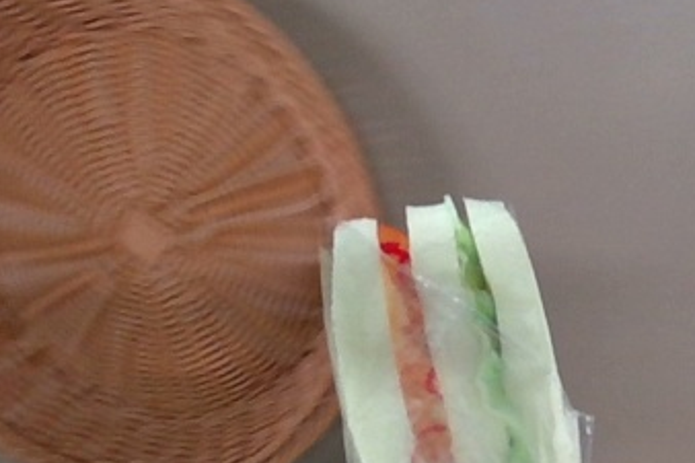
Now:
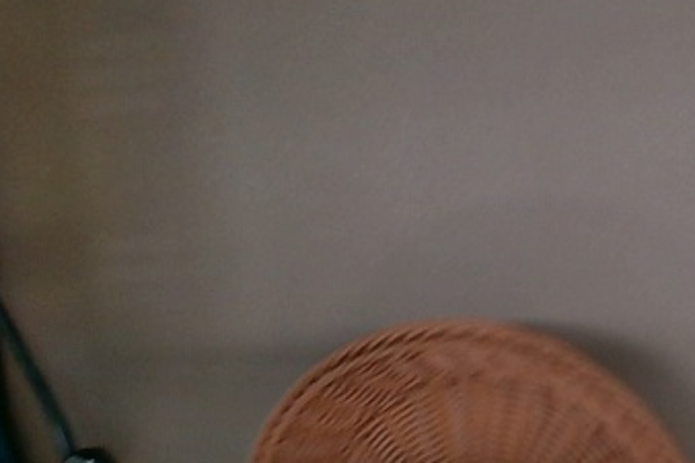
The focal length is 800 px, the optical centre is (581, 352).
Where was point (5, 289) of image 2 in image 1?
out of view
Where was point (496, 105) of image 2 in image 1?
out of view
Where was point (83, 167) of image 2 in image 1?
out of view
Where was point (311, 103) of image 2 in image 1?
out of view
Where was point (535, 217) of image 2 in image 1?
out of view
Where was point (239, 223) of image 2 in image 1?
out of view
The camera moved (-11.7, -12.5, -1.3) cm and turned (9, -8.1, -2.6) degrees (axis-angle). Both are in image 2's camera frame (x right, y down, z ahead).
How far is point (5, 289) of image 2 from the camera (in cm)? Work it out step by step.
In image 1: out of view, so can't triangulate
Estimated depth ≈ 57.0 cm
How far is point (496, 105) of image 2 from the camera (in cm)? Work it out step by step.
In image 1: out of view, so can't triangulate
Estimated depth ≈ 46.8 cm
